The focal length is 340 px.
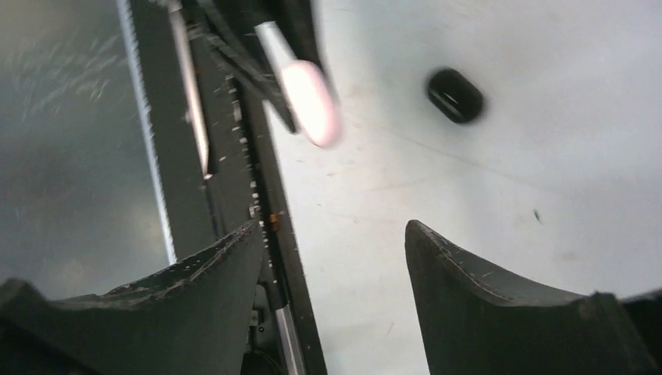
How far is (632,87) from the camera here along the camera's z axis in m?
0.32

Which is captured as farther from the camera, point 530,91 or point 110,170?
point 110,170

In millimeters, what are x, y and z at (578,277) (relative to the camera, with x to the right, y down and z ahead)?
(239, 87, 324)

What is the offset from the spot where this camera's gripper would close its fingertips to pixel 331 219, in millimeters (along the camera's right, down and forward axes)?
(-2, 17, 224)

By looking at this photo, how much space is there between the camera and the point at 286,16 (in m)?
0.20

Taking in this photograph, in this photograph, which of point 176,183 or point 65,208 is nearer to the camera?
point 176,183

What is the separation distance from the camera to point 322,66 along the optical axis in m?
0.20

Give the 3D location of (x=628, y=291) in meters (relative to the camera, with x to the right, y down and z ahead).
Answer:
(0.280, 0.098, 0.315)

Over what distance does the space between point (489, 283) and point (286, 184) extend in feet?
1.05

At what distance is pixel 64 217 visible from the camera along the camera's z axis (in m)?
0.44

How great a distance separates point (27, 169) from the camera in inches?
17.83

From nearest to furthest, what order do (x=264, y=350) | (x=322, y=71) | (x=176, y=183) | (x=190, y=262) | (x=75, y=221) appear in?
1. (x=190, y=262)
2. (x=322, y=71)
3. (x=264, y=350)
4. (x=176, y=183)
5. (x=75, y=221)

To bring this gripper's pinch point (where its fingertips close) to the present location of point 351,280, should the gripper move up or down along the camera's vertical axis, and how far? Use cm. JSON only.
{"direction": "down", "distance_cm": 8.3}

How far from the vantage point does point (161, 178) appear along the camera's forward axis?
41.0 centimetres

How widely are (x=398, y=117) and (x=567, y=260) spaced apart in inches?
8.68

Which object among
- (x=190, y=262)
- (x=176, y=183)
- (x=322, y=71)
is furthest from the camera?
(x=176, y=183)

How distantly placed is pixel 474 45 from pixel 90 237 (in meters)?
0.51

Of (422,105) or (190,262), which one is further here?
(422,105)

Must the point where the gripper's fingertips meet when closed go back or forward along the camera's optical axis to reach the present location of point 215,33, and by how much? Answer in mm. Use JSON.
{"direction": "forward", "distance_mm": 34}

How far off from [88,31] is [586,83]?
600mm

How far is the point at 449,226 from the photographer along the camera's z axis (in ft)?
1.15

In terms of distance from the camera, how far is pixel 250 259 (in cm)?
13.3

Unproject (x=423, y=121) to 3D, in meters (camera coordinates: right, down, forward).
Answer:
(0.096, -0.071, 0.359)

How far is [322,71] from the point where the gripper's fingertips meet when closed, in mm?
99

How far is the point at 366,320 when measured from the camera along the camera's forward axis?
0.36m

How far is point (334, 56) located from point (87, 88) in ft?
1.09

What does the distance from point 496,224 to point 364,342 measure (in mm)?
186
